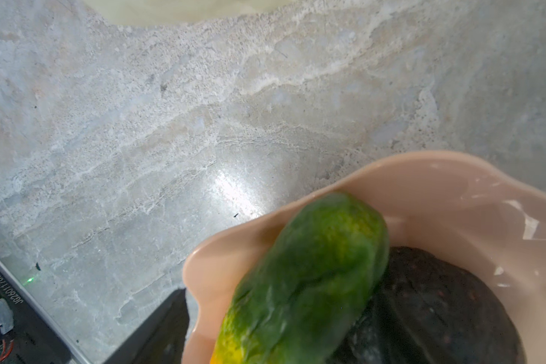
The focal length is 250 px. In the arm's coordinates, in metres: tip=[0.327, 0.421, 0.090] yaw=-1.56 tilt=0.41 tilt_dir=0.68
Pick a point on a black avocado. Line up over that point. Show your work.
Black avocado: pixel (439, 317)
Spot straight below the gripper: (286, 304)
Offset right in the picture ~ 0.057 m
Offset up in the picture ~ -0.007 m
Picture right, in the arm's axes = (cos(yaw), sin(yaw)) = (cos(-1.56), sin(-1.56)) = (0.011, -1.000)
Picture up, in the arm's axes = (-sin(yaw), cos(yaw)) = (1.000, 0.011)
Move = offset right * picture right + offset up * picture up = 0.057 * (0.011, -1.000) + (-0.007) * (1.000, 0.011) = (-0.006, -0.057) m
Goal = tip + move = (0.327, 0.421) + (-0.006, -0.057) = (0.321, 0.364) m
Length of the move = sqrt((-0.006)**2 + (-0.057)**2) = 0.057 m
Lined up to begin with (within 0.02 m)? 0.057 >= 0.02, so no
